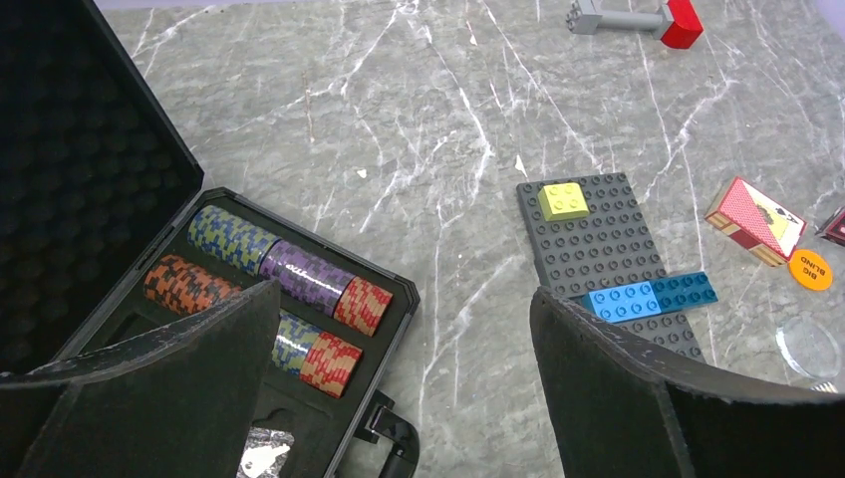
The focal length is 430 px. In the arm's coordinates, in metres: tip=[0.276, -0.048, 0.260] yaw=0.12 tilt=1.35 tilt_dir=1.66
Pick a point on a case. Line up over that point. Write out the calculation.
Case: pixel (101, 179)
Going straight down, the gripper lands at: (379, 378)
Gap right in the picture ≈ -0.201 m
Gap up in the picture ≈ 0.117 m
Picture right, in the arm's axes = (cos(yaw), sin(yaw)) = (cos(0.12), sin(0.12)) = (0.993, 0.120)
Picture up, in the arm's axes = (-sin(yaw), cos(yaw)) = (-0.120, 0.993)
Move = gap right * picture right + gap up * picture up = -0.201 * (0.993, 0.120) + 0.117 * (-0.120, 0.993) = (-0.214, 0.092) m
Goal = tip + move = (0.276, -0.048) + (-0.214, 0.092) = (0.062, 0.044) m
Distance to move = sqrt((-0.214)^2 + 0.092^2) = 0.233 m
Lined up to begin with (within 0.02 m)? 0.233 >= 0.02, so no
